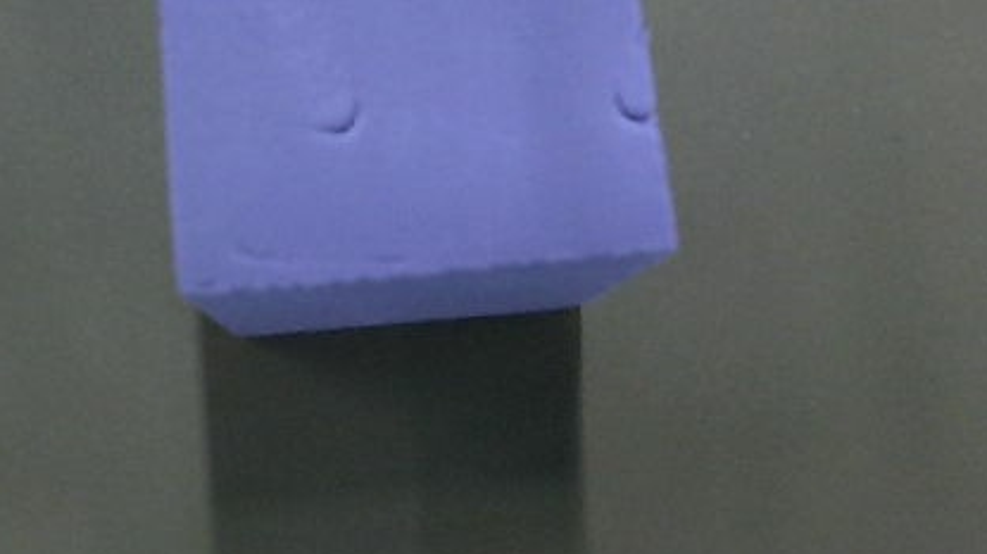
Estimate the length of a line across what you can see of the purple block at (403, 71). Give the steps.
Actual size ≈ 6.1 cm
Edges: (164, 92), (648, 51)
Apparent size = sqrt((648 - 164)^2 + (92 - 51)^2) = 486 px
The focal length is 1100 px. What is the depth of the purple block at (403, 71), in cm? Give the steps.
Depth = focal length * actual size / apparent size = 1100 * 6.1 / 486 = 13.8 cm
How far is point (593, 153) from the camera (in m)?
0.135
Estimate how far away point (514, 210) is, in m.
0.135
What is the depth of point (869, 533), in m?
0.187
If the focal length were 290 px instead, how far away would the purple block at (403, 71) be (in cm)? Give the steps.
Depth = focal length * actual size / apparent size = 290 * 6.1 / 486 = 3.6 cm
